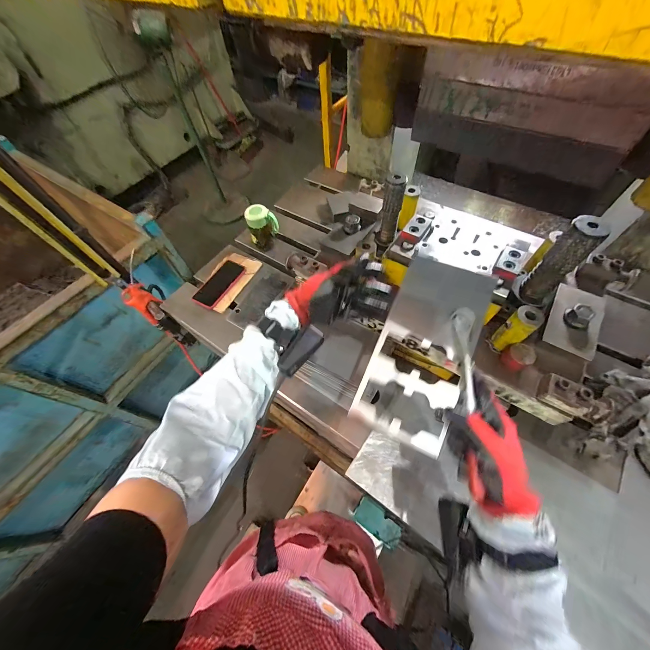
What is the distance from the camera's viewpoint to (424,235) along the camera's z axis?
1.797 feet

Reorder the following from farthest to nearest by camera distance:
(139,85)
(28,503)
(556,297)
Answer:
(139,85), (28,503), (556,297)

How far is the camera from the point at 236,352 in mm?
355

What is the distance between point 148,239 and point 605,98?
1071mm

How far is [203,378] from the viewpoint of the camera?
347 millimetres

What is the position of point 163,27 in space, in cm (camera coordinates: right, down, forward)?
(-94.8, -174.5, 161.1)

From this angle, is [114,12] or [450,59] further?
[114,12]

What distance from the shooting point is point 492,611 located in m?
0.277

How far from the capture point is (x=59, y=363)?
887 mm

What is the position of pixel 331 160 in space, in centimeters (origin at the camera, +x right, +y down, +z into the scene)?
(3.0, -71.5, 119.2)

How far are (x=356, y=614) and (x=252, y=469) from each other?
108.4 centimetres

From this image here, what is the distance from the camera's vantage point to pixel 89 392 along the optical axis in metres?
1.036

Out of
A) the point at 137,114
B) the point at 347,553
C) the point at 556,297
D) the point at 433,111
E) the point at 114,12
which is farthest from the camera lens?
the point at 137,114

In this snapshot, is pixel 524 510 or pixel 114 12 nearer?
pixel 524 510

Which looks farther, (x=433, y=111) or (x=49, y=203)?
(x=49, y=203)

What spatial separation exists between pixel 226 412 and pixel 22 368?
896 mm

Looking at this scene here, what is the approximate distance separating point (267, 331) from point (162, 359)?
111.5 centimetres

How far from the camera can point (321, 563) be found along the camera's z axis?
433 mm

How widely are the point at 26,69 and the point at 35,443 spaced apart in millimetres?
2194

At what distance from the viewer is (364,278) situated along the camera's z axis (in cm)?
44.4

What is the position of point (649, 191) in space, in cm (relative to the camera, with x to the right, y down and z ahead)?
(29.7, -12.3, 25.2)

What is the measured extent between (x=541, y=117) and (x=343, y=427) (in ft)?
1.844

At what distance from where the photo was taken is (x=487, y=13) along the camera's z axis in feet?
0.344
